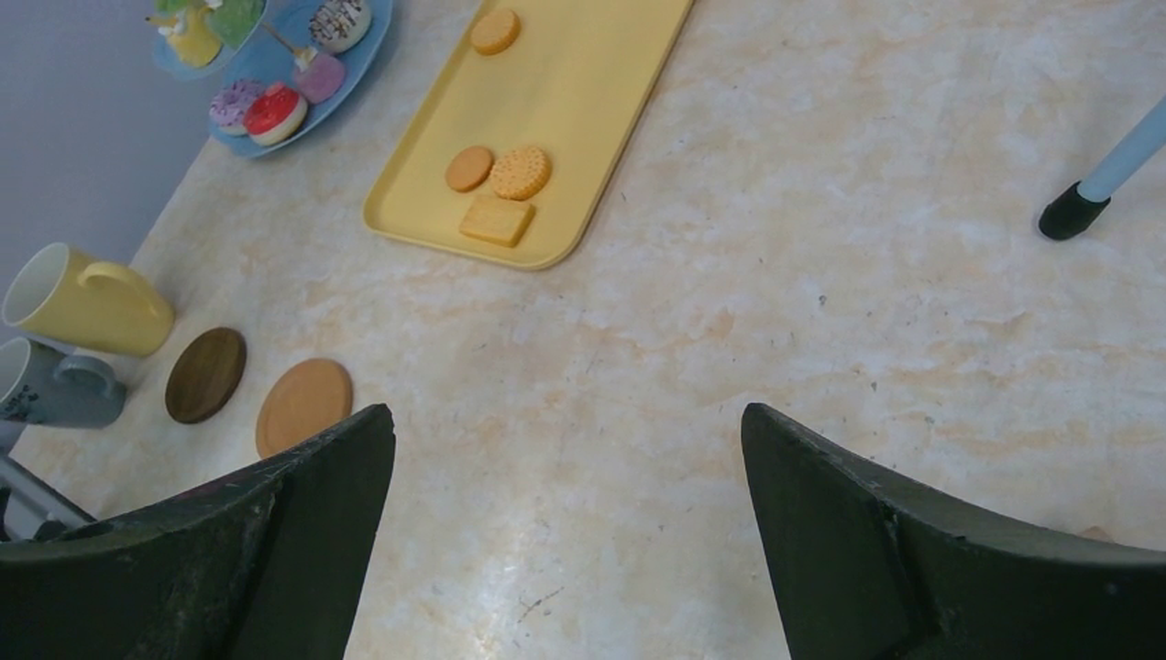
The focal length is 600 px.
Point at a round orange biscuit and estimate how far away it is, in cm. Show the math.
Location: (520, 175)
Endpoints: (492, 188), (549, 160)
Apparent span = √((549 - 492)² + (188 - 160)²) = 64 px
True span ≈ 4.9 cm
Depth = focal length · true span / apparent span = 600 · 4.9 / 64 = 45.9 cm
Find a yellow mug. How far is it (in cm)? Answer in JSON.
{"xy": [79, 299], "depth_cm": 49.9}
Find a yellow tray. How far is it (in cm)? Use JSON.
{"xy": [552, 95], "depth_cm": 49.0}
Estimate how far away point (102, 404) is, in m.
0.540
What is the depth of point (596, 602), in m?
0.315
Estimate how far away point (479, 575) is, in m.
0.348
